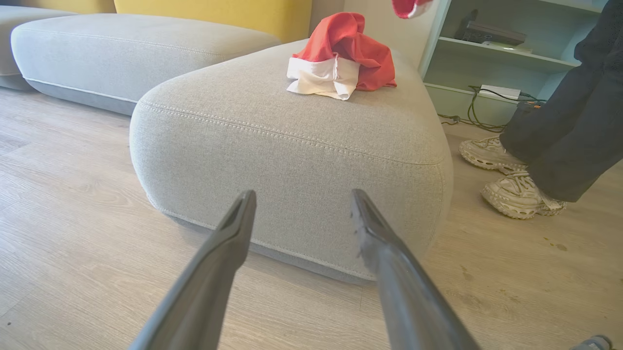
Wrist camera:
Need to know if the spot at pixel 64,169 is further from the camera than the spot at pixel 197,190. Write 1 for yes and 0 for no.
1
What's the depth of the spot at pixel 253,182 in this frame in cm?
37.5 centimeters
The spot at pixel 540,13 — depth in cm?
115.7 centimeters
How far back from the lens is the spot at pixel 156,299 in cm?
45.6 centimeters
